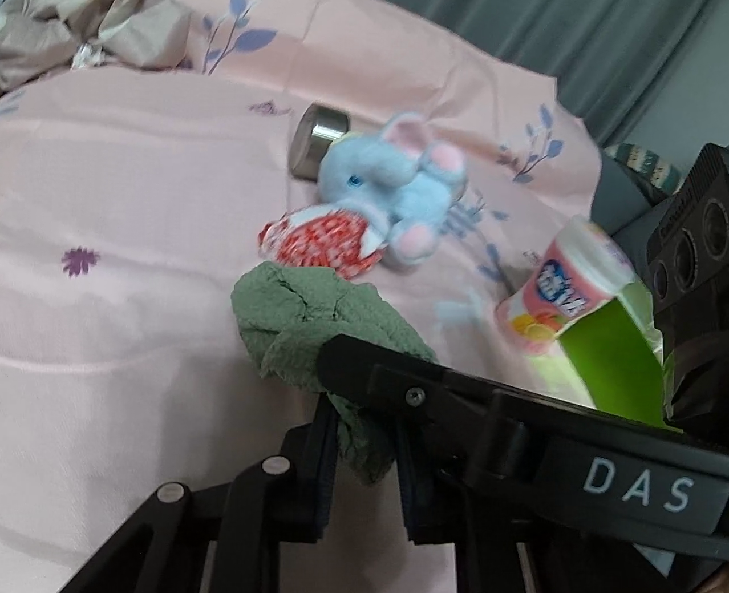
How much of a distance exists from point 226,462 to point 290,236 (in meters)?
0.120

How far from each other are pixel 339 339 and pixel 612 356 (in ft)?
0.814

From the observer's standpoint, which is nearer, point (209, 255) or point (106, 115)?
point (209, 255)

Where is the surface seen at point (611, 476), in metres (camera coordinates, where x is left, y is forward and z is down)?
(-0.032, 0.033, 0.023)

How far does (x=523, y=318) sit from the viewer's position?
243mm

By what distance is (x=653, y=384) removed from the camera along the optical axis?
193 millimetres

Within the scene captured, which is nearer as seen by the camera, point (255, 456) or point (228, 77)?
point (255, 456)

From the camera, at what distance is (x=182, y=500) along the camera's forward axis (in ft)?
0.192

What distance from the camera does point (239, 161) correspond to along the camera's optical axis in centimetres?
26.1

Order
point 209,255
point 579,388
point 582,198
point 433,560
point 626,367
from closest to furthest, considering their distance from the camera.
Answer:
1. point 433,560
2. point 209,255
3. point 626,367
4. point 579,388
5. point 582,198

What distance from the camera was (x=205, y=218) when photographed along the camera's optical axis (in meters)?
0.203

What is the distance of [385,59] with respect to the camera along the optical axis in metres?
0.460

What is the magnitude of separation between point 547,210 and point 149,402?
0.663m

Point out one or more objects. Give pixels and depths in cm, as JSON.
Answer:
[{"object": "red-and-white patterned pouch", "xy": [322, 238], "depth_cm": 19.0}, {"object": "crumpled green terry cloth", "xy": [310, 321], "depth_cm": 12.0}, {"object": "light-blue plush elephant", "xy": [396, 190], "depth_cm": 22.0}, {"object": "pink-labelled plastic bottle", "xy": [567, 287], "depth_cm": 20.8}, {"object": "pink printed bedsheet", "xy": [88, 178], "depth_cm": 17.6}, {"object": "green box", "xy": [612, 361], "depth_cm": 22.9}]

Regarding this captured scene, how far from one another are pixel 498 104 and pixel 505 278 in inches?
16.91

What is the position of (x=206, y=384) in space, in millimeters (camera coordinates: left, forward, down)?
(69, 138, 37)

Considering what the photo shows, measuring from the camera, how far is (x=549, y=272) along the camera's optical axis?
220mm

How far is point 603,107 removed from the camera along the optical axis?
1022 millimetres
